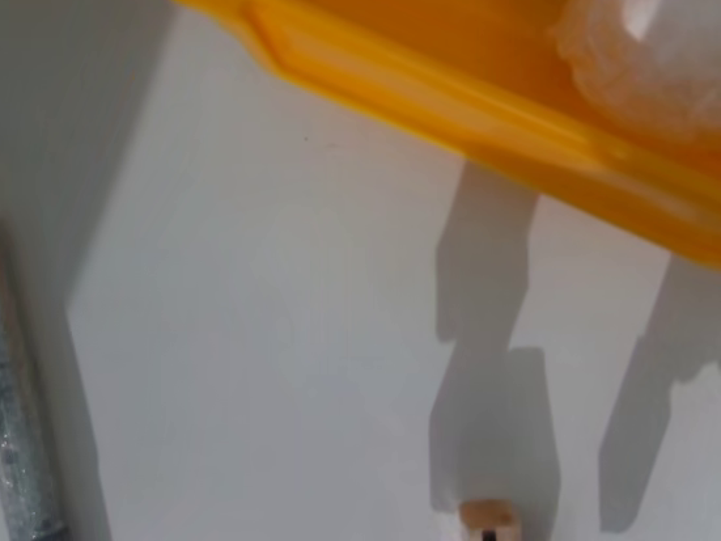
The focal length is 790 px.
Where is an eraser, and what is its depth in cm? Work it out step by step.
Location: (487, 519)
Edges: (459, 520), (518, 520)
Apparent size = 518 − 459 = 59 px
Physical size ≈ 1.4 cm
Depth = focal length × physical size / apparent size = 790 × 1.4 / 59 = 18.7 cm
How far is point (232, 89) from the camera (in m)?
0.209
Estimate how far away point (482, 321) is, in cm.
20.0
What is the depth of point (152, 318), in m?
0.206
